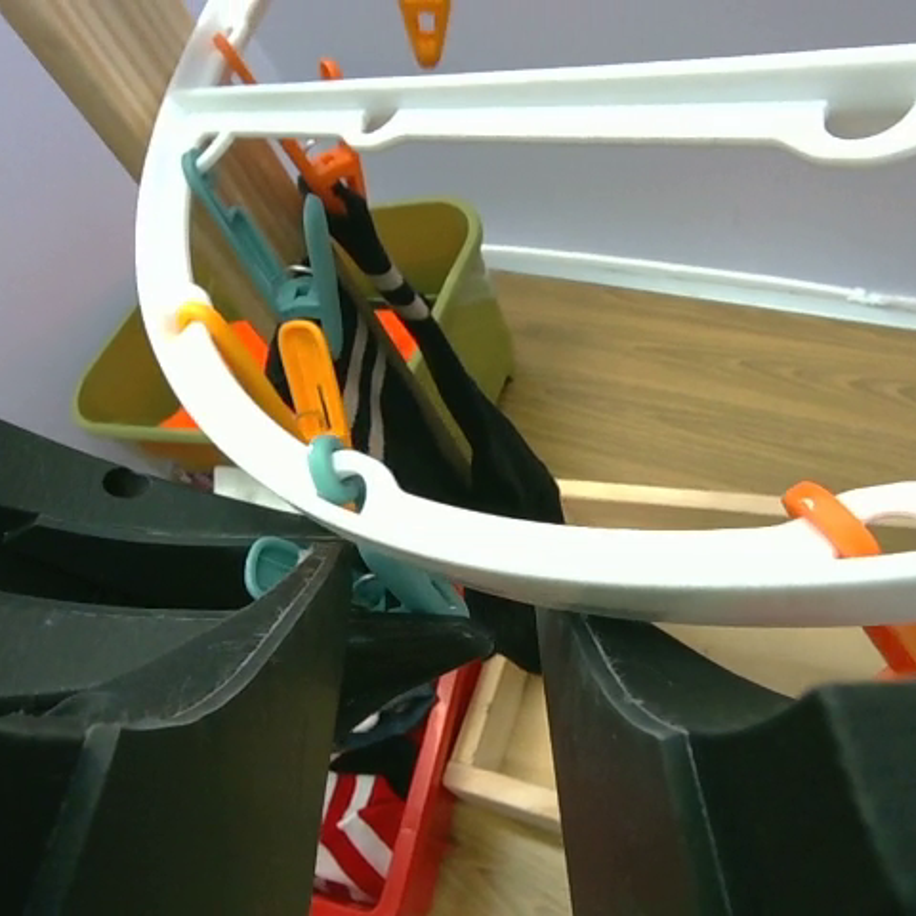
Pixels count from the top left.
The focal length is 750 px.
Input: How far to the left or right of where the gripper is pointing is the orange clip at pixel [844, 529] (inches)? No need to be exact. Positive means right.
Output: 2
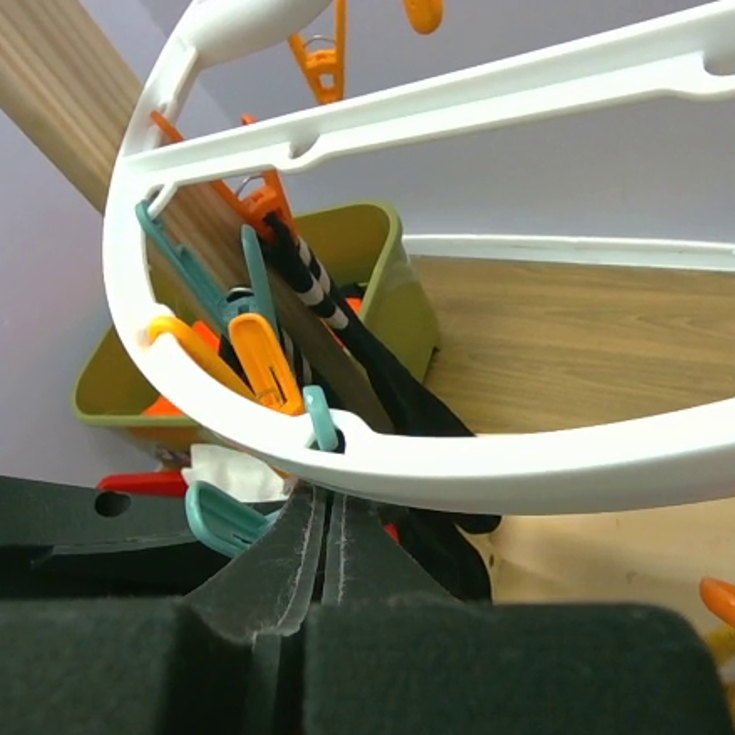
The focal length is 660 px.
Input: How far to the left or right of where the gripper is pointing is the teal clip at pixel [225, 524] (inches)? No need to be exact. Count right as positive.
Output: -1
